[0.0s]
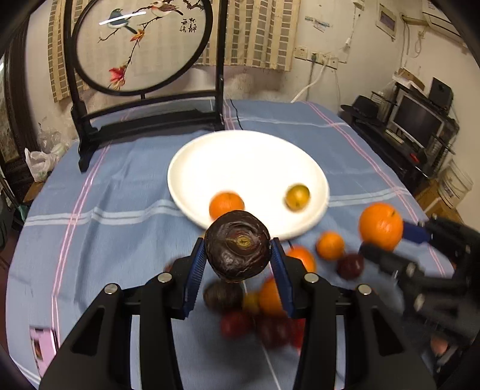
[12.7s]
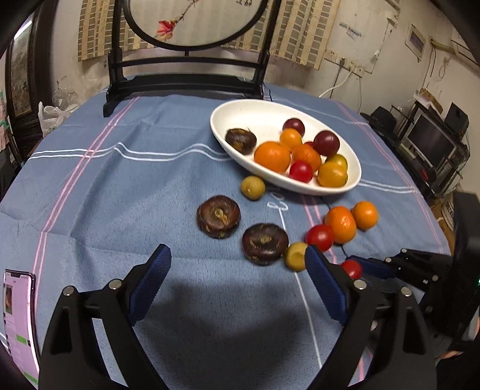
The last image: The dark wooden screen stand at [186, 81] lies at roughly 35 cm from the camera.
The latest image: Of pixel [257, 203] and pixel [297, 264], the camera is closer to pixel [297, 264].
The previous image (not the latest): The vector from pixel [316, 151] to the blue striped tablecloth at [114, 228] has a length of 44 cm.
